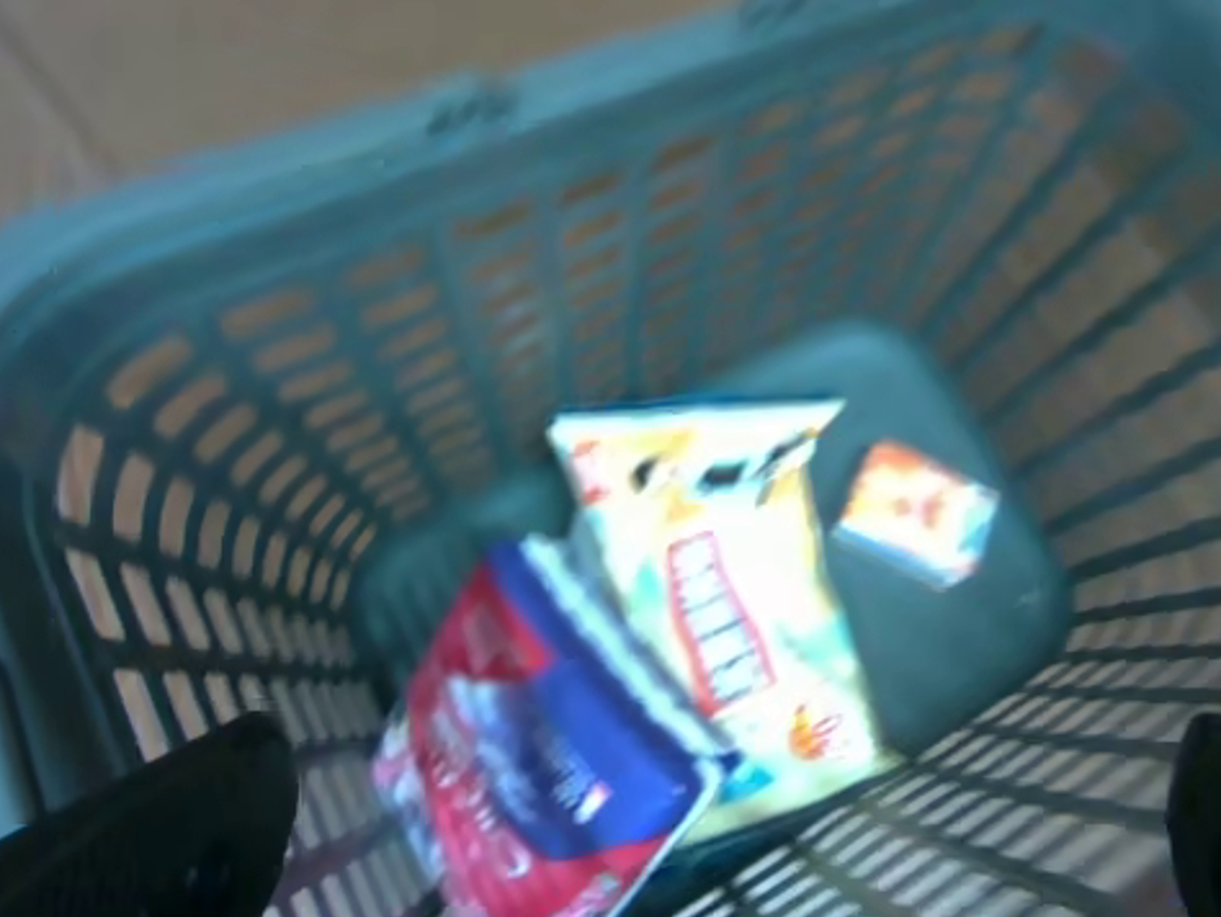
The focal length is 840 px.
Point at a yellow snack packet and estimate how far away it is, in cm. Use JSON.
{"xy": [714, 583], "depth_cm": 40.6}
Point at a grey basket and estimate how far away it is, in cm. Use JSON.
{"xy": [124, 387], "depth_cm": 23.4}
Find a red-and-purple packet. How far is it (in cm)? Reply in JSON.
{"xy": [521, 748], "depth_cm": 31.2}
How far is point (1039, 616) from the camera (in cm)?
47.4
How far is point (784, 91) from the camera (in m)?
0.293
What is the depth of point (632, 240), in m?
0.320
